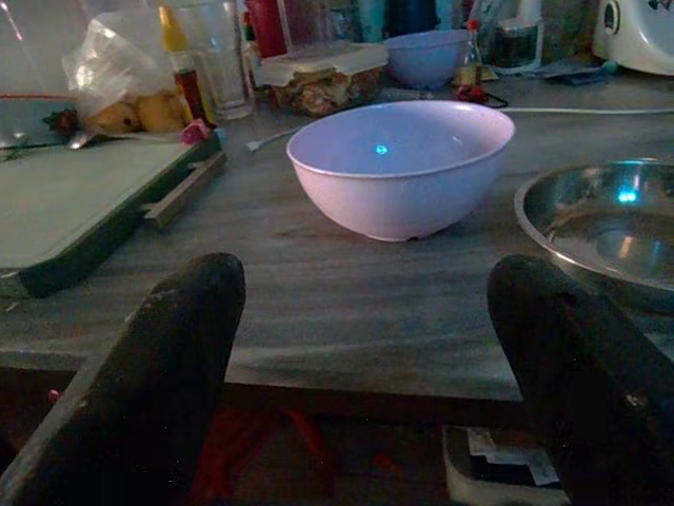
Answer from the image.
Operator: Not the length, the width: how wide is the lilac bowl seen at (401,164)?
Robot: approximately 11.2 cm
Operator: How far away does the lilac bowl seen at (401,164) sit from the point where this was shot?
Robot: approximately 31.0 cm
